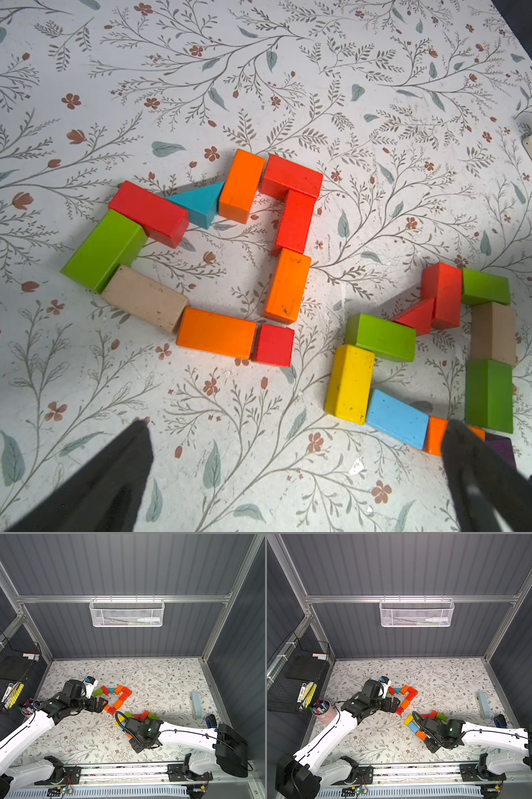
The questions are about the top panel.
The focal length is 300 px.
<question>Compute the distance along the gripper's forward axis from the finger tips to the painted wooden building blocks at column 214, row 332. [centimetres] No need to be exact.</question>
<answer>13 cm</answer>
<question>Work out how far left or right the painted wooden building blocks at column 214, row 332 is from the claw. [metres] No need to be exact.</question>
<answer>Left 0.07 m</answer>
